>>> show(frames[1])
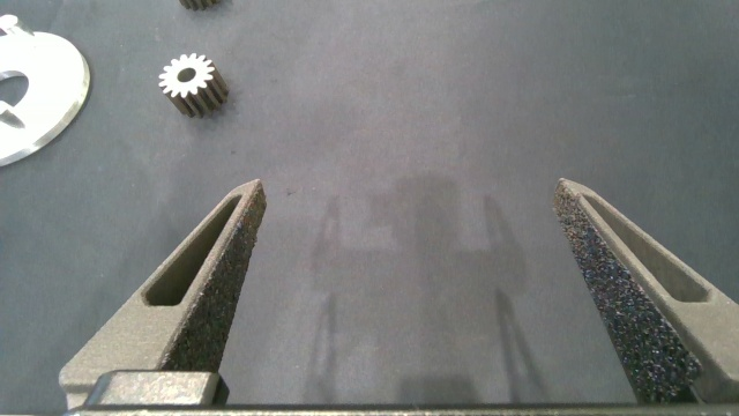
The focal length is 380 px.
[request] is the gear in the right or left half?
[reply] left
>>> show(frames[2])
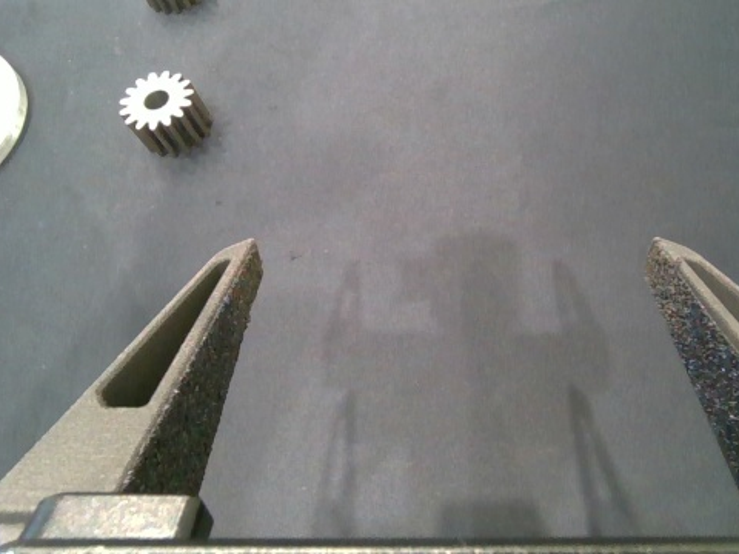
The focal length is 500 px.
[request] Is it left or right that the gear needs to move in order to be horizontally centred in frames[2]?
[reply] right
